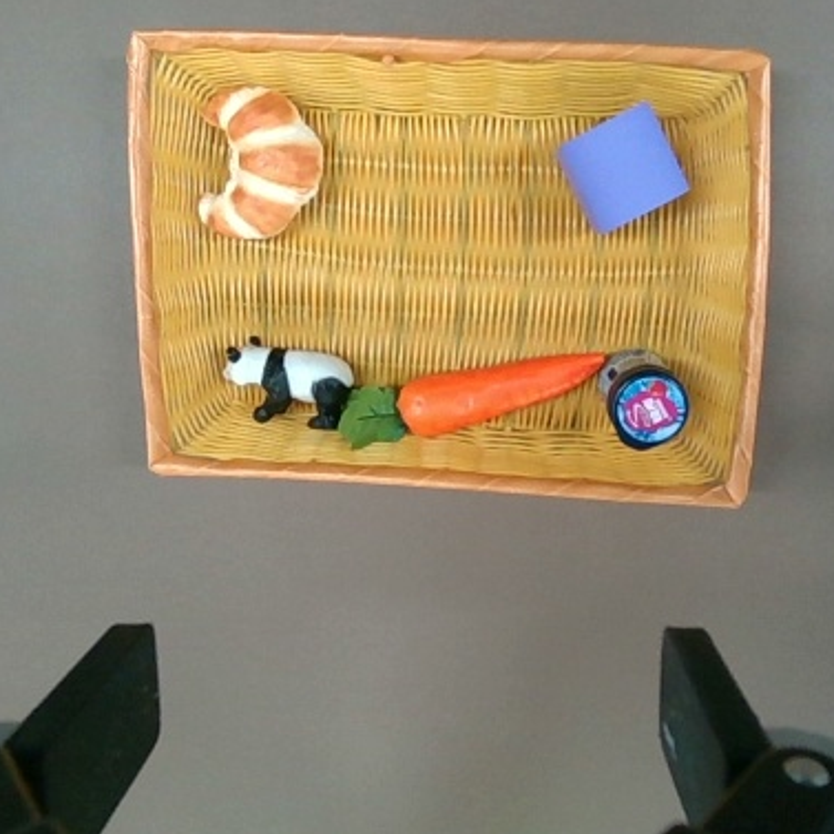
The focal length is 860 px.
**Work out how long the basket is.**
39.8 centimeters

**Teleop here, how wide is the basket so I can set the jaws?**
27.9 centimeters

